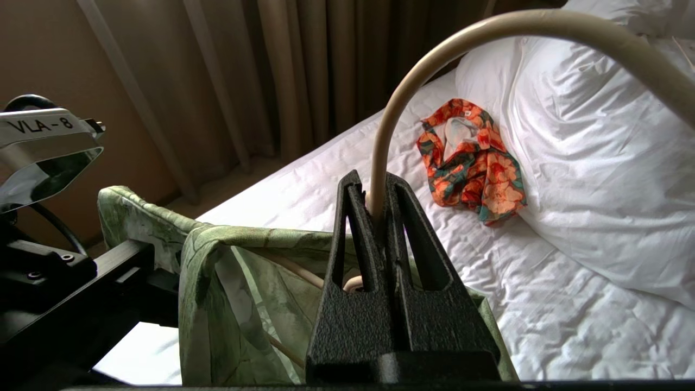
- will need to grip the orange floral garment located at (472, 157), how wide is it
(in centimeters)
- Approximately 23.7 centimeters.
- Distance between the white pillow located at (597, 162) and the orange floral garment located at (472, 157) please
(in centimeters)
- Approximately 28.0 centimeters.
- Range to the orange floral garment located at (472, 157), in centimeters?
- Approximately 93.4 centimeters.
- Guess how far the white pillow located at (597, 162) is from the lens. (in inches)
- Approximately 30.6 inches.
